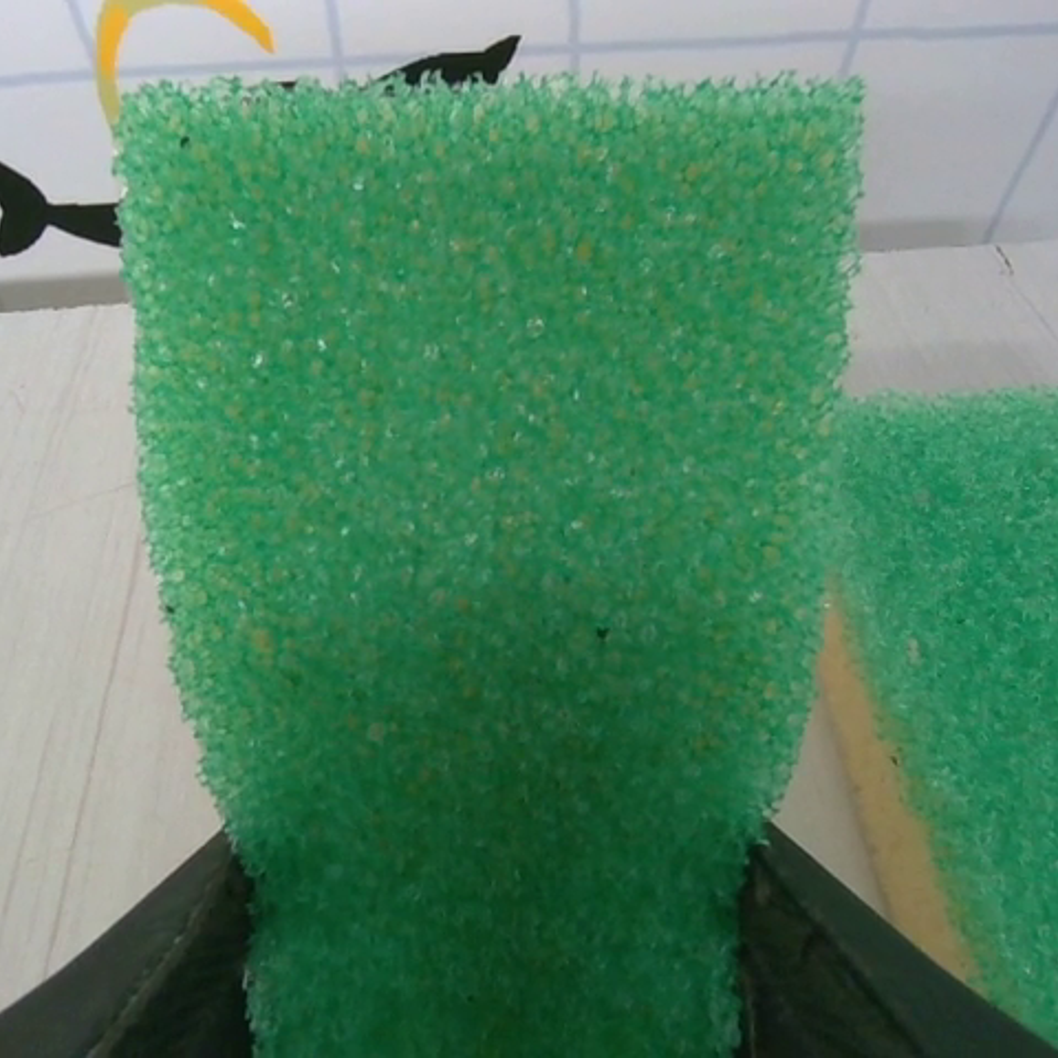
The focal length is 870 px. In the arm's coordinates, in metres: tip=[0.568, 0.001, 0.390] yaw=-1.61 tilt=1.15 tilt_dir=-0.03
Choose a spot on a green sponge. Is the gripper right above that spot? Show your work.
Green sponge: at (494, 351)
Spot straight below the gripper: (498, 845)
Error right in the picture: about 0.000 m
Error up in the picture: about 0.017 m
Picture right, in the arm's axes = (cos(yaw), sin(yaw)) = (cos(-1.61), sin(-1.61)) = (-0.039, -0.999)
Picture up, in the arm's axes = (-sin(yaw), cos(yaw)) = (0.999, -0.039)
Move = error right * picture right + error up * picture up = 0.000 * (-0.039, -0.999) + 0.017 * (0.999, -0.039) = (0.017, -0.001) m
Target = tip + move = (0.568, 0.001) + (0.017, -0.001) = (0.585, 0.000) m
Distance to move = sqrt(0.017^2 + (-0.001)^2) = 0.017 m
Lined up (within 0.02 m)? 0.017 < 0.02, so yes
